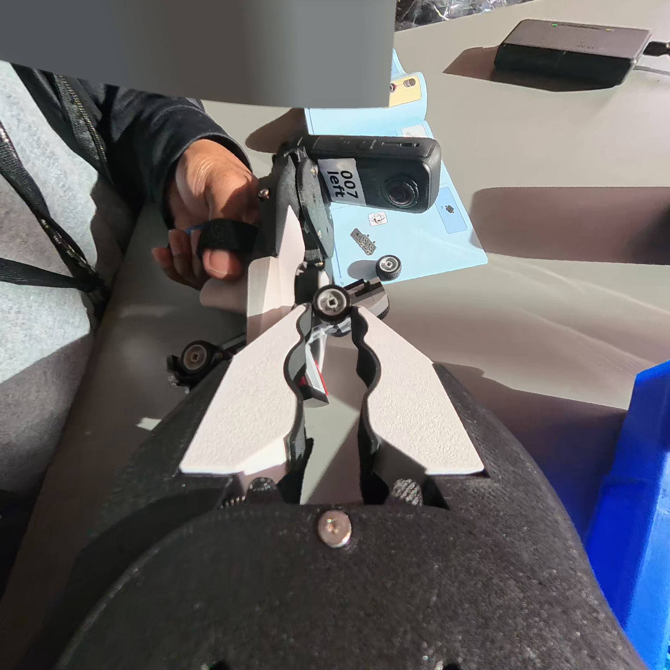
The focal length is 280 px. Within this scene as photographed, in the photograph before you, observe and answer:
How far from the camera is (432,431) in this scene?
7.3cm

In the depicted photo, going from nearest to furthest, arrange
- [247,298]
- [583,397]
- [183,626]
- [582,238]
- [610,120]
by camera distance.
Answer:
[183,626] < [247,298] < [583,397] < [582,238] < [610,120]

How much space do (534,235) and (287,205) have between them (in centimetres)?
20.4

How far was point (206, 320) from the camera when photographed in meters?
0.249

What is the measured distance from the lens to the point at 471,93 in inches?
12.43

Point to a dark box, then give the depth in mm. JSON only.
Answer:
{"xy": [569, 50], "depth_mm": 282}

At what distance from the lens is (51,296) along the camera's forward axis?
0.221m

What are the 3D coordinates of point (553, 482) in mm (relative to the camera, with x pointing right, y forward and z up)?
(127, 163, -85)

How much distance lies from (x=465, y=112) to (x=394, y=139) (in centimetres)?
19.7

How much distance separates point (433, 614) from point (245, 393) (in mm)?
63

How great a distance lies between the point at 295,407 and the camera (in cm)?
7.9

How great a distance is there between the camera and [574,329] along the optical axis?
0.642 feet

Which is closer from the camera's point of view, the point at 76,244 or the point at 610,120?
the point at 76,244

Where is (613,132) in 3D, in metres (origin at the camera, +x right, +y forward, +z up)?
(0.259, 0.261, 0.188)

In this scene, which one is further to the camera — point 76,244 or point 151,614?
point 76,244

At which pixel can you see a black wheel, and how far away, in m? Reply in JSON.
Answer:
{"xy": [332, 303], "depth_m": 0.149}

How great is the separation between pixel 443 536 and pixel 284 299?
11.8cm

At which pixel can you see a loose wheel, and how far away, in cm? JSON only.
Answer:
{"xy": [388, 267], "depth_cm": 22.9}

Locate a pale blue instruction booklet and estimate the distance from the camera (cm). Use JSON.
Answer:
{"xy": [417, 232], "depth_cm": 25.0}

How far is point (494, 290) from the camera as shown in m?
0.217

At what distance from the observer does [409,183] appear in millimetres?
184
